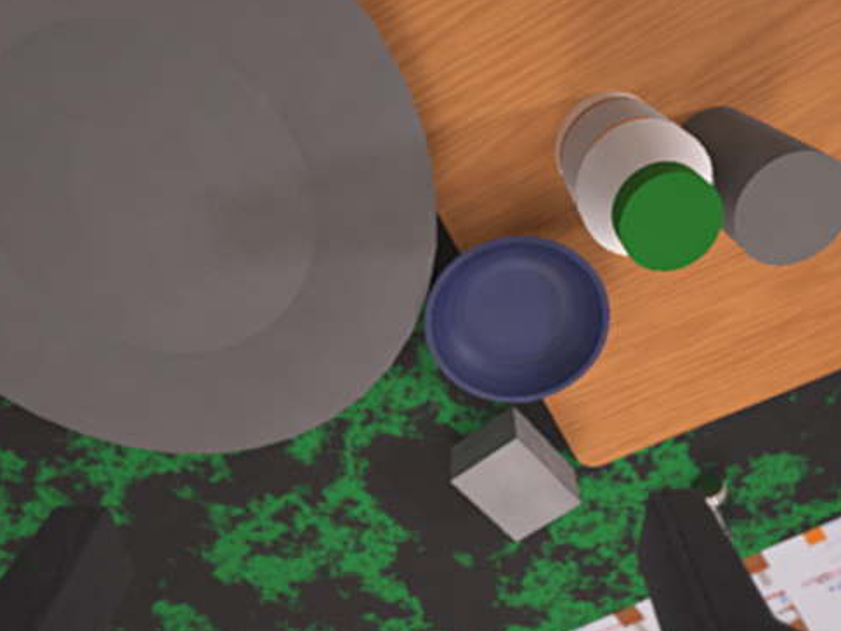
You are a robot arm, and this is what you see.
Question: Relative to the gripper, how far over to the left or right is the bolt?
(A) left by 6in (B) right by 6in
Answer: B

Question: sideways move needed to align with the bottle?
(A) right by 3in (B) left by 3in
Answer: A

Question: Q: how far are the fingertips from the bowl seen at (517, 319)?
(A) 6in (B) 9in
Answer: B

